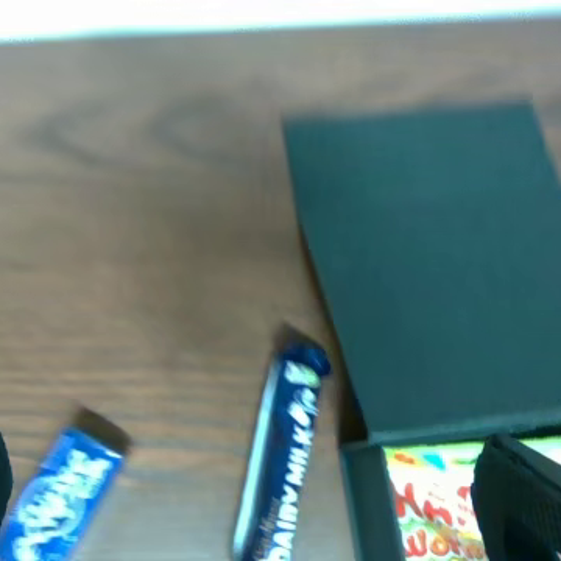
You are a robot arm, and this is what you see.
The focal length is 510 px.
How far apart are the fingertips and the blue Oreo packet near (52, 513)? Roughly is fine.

Right now, the blue Oreo packet near (52, 513) is 9 in from the gripper tips.

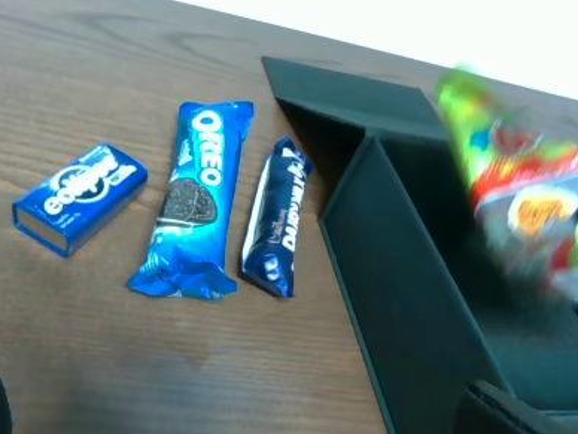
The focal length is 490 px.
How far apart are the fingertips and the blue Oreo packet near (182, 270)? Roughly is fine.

Right now, the blue Oreo packet near (182, 270) is 6 in from the gripper tips.

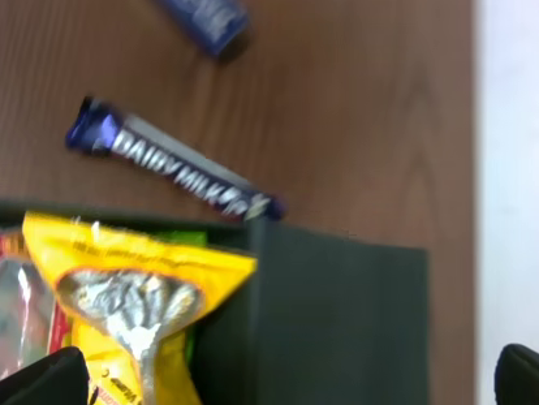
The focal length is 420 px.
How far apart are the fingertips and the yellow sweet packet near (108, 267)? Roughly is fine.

Right now, the yellow sweet packet near (108, 267) is 6 in from the gripper tips.

